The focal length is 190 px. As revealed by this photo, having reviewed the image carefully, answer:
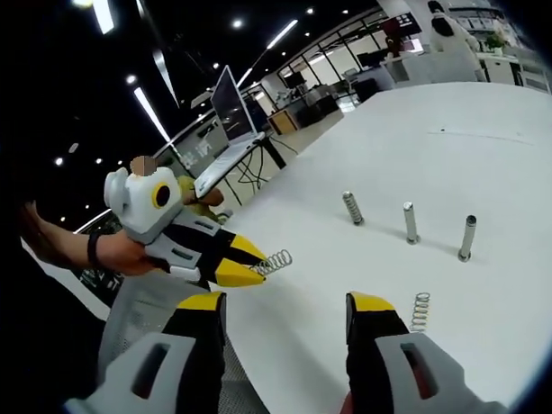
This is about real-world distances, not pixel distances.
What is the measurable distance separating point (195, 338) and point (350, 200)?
23.5cm

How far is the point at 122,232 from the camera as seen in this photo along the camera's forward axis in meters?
0.184

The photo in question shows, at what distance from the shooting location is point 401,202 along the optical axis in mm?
244

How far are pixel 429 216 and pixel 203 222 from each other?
0.292 meters

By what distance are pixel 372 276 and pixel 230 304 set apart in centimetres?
23.4

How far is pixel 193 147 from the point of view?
5241 millimetres

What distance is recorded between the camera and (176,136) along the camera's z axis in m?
4.991

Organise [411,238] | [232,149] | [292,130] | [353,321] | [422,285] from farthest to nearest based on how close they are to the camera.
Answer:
[292,130] → [232,149] → [411,238] → [422,285] → [353,321]

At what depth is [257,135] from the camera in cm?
52.4

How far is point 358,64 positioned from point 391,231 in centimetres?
610.0

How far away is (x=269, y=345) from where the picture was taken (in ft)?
0.637

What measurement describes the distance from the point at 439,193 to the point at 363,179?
16.2 cm

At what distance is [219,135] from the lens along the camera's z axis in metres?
5.285

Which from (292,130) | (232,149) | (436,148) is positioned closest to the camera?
(436,148)

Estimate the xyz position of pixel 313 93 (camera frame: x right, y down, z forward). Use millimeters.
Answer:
(1000, -3117, 4473)

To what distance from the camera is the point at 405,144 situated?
342mm

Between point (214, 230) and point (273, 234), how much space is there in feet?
0.618

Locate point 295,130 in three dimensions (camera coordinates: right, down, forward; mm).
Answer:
(508, -2027, 4718)

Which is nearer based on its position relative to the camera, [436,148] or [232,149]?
[436,148]

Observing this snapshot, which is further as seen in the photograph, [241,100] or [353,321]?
[241,100]

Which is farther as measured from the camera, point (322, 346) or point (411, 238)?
point (411, 238)

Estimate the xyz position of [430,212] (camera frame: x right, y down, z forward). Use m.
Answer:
(0.208, 0.006, 0.195)

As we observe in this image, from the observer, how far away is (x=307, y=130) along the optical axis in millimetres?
4226
